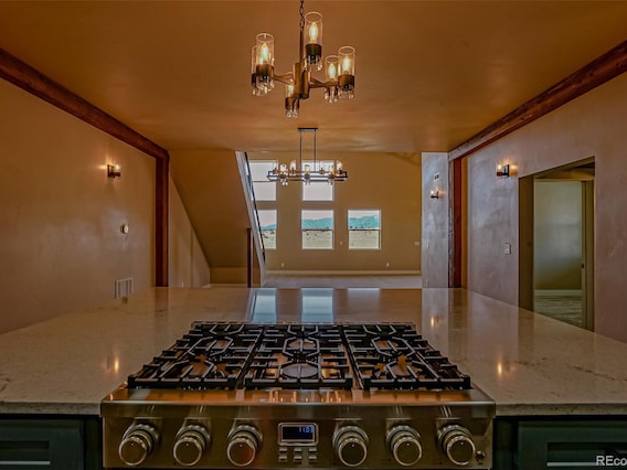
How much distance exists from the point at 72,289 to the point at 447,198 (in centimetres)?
540

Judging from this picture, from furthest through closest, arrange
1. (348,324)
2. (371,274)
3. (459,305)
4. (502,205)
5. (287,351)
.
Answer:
(371,274)
(502,205)
(459,305)
(348,324)
(287,351)

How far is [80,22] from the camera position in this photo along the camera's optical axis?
96.1 inches

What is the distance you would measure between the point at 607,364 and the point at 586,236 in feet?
14.7

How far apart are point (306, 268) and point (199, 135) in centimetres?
780

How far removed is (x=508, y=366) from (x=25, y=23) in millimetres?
3166

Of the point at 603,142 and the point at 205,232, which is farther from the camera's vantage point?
the point at 205,232

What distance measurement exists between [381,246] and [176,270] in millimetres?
7325

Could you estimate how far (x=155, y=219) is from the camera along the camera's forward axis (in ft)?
20.0

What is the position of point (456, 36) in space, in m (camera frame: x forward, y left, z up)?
(2.63, -0.94, 1.31)

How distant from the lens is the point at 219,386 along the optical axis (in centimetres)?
99

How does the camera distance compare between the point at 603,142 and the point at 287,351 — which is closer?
the point at 287,351

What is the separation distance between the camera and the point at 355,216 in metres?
12.6

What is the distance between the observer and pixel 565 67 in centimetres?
314

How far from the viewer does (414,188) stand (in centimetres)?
1262

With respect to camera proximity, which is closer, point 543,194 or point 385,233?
point 543,194

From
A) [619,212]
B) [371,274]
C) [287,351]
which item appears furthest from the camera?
[371,274]

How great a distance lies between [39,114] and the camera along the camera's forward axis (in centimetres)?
336

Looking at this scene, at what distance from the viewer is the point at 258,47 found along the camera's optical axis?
1.99 metres

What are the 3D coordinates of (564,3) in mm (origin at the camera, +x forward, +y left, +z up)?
(2256, -1423, 1310)

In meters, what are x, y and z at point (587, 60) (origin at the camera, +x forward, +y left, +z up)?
(2.99, -2.06, 1.32)

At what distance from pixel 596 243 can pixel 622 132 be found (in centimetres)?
89

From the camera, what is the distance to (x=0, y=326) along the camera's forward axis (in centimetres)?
293
